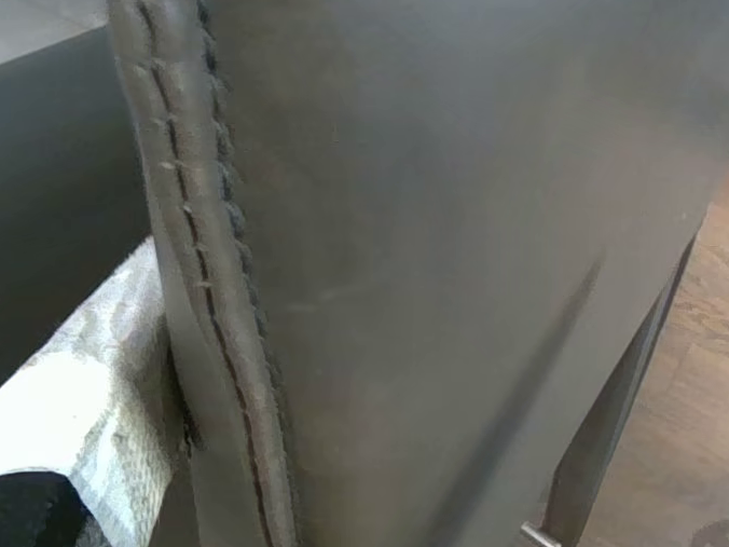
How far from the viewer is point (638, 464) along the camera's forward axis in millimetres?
908

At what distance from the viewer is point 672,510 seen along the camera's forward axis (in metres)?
0.860

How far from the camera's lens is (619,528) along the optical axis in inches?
33.09

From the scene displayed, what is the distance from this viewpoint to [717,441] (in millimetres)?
939

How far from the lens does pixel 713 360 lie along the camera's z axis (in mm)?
1044
